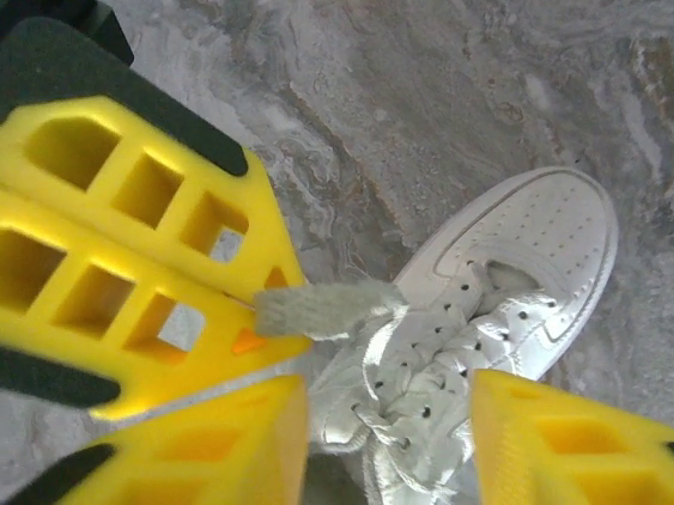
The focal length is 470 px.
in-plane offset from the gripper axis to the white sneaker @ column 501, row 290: 54 millimetres right and 52 millimetres down.
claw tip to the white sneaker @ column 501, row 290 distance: 136 millimetres.
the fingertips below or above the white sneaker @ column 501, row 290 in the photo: Below.
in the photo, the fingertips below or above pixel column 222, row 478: Above.
